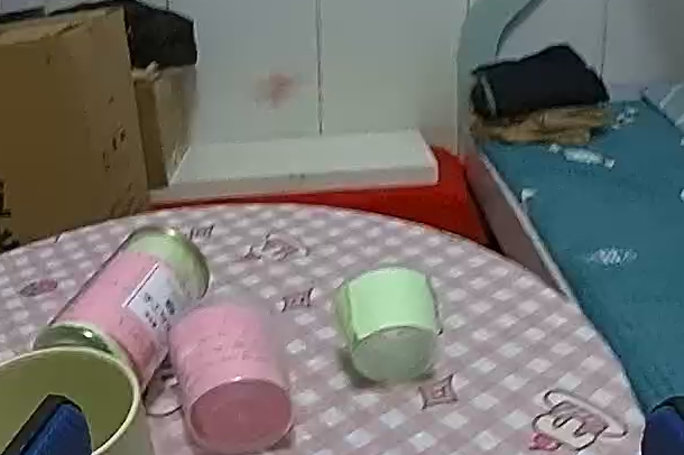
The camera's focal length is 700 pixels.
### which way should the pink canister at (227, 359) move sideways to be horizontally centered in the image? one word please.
right

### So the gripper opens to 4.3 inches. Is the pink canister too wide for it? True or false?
false

